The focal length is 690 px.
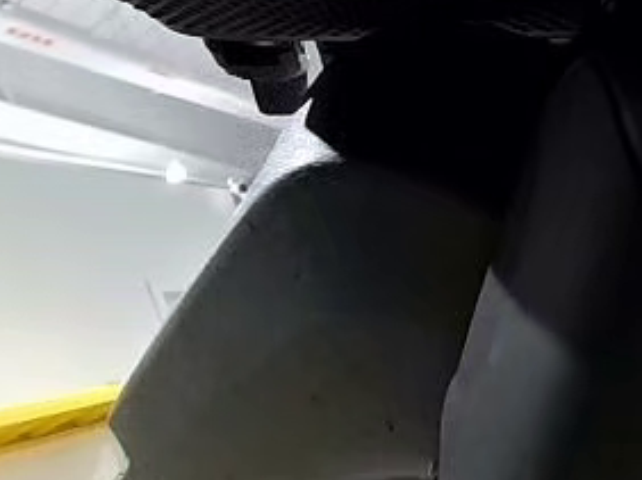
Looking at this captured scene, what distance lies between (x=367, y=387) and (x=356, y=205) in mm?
28

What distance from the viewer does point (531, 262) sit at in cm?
6.6

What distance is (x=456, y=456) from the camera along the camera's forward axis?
87 mm

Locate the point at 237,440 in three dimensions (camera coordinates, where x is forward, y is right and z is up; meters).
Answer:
(0.110, -0.012, -0.030)

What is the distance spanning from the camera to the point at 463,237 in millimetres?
87

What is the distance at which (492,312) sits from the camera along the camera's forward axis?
0.08m

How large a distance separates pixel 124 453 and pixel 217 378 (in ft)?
0.09

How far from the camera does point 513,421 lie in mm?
73

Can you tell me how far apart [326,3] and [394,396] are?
56 mm

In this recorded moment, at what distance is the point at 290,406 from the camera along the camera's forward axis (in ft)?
0.35

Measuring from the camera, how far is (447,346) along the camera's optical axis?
9.5 centimetres

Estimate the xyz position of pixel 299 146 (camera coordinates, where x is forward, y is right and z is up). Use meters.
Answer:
(0.093, -0.003, 0.013)

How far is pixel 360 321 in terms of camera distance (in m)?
0.10

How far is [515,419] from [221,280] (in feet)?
0.16

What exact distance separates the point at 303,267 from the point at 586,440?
0.152ft

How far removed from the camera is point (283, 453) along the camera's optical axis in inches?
4.37

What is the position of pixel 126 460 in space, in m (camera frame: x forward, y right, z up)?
(0.122, -0.031, -0.035)
